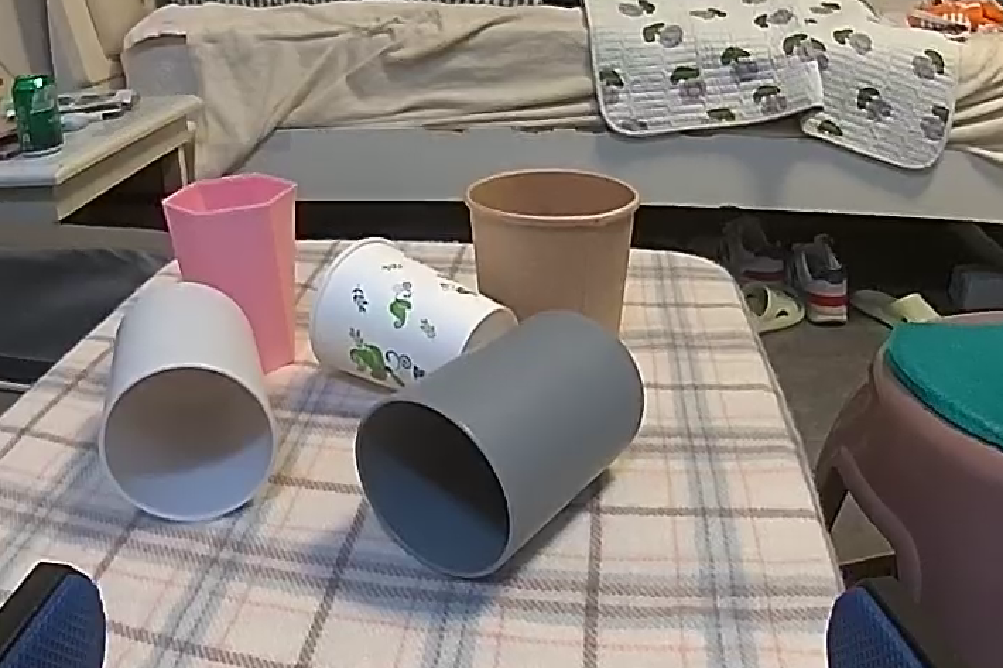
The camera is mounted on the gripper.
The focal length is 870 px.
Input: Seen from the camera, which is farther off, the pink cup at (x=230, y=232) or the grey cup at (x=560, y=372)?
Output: pink cup
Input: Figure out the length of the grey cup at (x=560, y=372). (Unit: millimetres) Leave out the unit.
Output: 115
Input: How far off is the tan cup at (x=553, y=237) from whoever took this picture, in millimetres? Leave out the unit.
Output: 408
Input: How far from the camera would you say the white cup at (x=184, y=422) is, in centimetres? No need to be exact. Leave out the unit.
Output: 36
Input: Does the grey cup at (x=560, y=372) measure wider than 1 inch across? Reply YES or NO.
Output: YES.
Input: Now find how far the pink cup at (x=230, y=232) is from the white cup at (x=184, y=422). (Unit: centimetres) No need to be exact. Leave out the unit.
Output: 10
